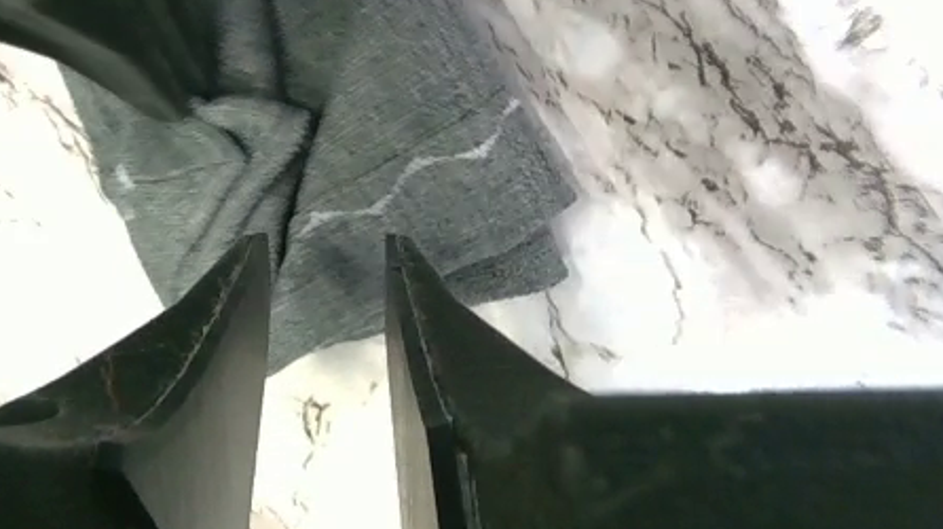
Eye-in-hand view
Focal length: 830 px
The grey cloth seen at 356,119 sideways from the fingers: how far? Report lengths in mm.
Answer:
6 mm to the right to line up with the grey cloth seen at 356,119.
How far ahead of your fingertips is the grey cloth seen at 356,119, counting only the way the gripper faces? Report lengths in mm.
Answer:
About 28 mm, forward only.
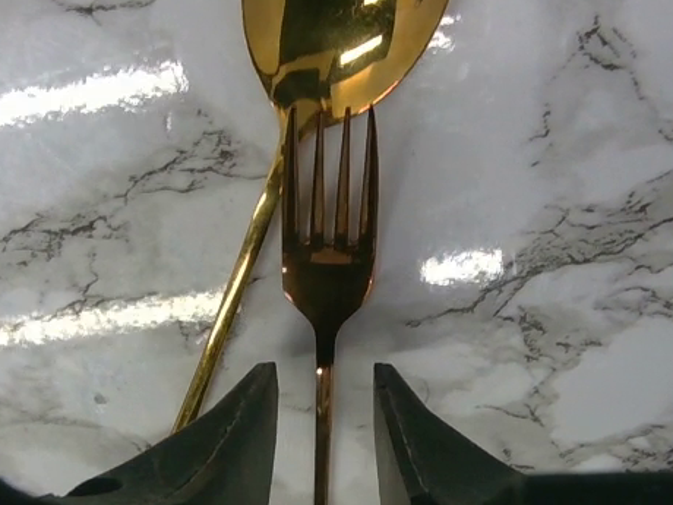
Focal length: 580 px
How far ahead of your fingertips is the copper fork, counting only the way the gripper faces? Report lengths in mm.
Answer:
About 19 mm, forward only.
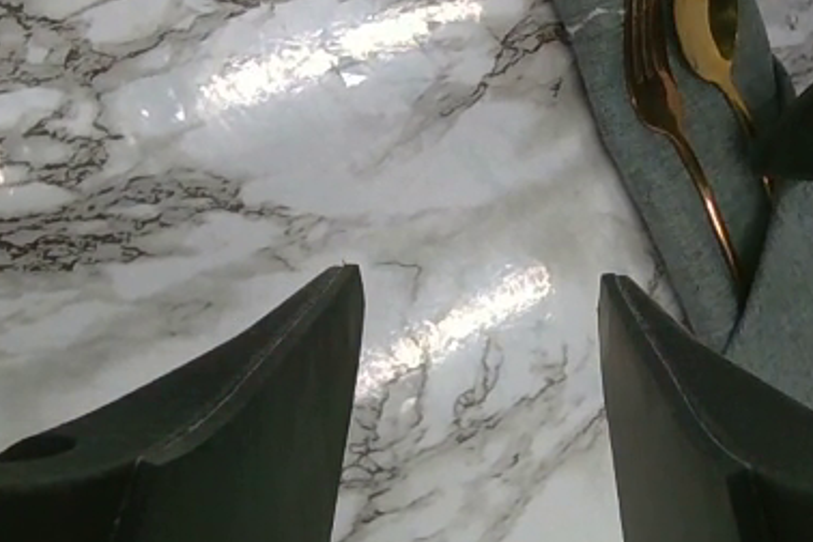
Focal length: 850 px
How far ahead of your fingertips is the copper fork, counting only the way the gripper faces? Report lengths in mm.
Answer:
About 140 mm, forward only.
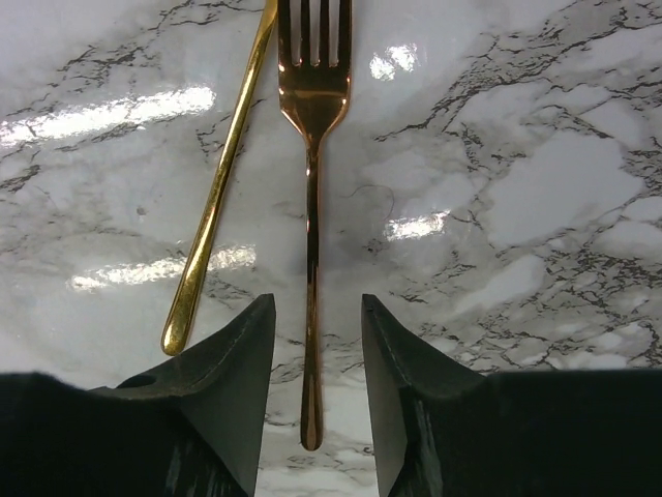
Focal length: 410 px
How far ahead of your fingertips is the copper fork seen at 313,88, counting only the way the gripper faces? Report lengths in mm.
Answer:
About 46 mm, forward only.
